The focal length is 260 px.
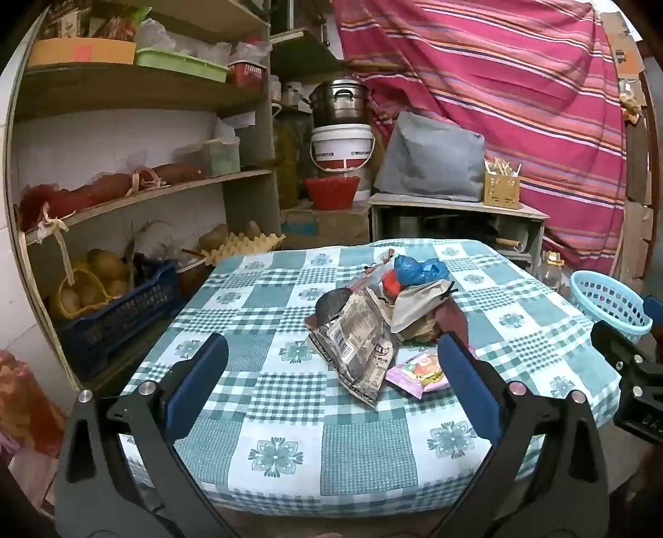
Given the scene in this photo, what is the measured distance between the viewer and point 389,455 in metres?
0.17

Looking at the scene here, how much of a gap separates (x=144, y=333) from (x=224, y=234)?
545 millimetres

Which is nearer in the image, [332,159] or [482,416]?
[482,416]

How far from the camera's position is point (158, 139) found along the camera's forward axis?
62.1cm

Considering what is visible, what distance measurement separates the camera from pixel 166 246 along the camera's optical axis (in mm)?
623

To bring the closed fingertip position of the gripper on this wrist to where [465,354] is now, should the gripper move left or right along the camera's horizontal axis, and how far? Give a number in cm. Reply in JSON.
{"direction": "right", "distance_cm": 5.2}

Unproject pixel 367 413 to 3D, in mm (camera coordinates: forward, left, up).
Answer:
(218, -35, -146)

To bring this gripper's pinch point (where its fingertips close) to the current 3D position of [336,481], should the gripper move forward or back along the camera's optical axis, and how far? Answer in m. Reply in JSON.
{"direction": "forward", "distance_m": 0.020}

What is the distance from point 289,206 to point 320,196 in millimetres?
178

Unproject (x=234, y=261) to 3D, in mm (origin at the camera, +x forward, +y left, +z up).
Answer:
(623, 248, 6)

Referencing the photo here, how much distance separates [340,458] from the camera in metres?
0.17

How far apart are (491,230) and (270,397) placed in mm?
1093

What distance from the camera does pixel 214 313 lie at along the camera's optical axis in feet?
1.32

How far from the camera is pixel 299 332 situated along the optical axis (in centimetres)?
35.0

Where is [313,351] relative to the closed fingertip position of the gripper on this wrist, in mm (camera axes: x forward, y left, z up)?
(181, 22, -77)

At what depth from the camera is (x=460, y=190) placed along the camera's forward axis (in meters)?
0.92

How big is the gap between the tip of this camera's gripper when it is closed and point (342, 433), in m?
0.14

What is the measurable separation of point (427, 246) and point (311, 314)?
1.263ft

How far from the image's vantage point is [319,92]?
99.6 centimetres

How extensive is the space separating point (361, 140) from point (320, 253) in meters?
0.73

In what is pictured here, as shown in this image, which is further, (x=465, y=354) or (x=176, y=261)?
(x=176, y=261)

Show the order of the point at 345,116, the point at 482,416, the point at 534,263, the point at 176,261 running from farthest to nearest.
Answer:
the point at 345,116
the point at 534,263
the point at 176,261
the point at 482,416

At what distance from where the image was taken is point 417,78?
3.324 feet

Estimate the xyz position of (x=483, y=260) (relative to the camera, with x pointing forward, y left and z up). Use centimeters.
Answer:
(52.8, -35.7, 0.8)

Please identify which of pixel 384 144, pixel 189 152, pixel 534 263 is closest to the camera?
pixel 189 152

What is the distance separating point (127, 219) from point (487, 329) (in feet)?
2.94

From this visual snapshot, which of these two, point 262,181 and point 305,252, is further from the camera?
point 262,181
